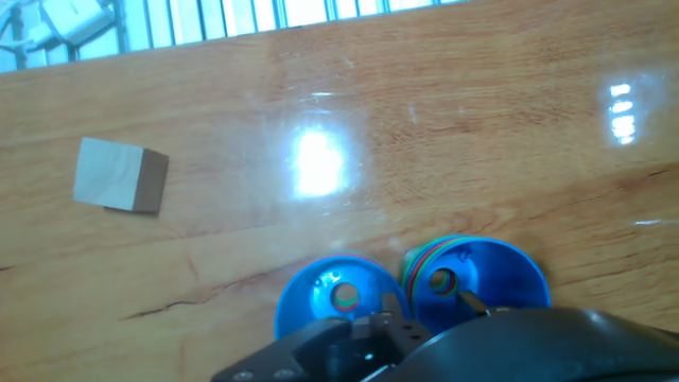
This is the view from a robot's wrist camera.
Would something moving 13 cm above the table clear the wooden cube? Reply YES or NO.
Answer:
YES
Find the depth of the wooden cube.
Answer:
It's 35.7 cm away.
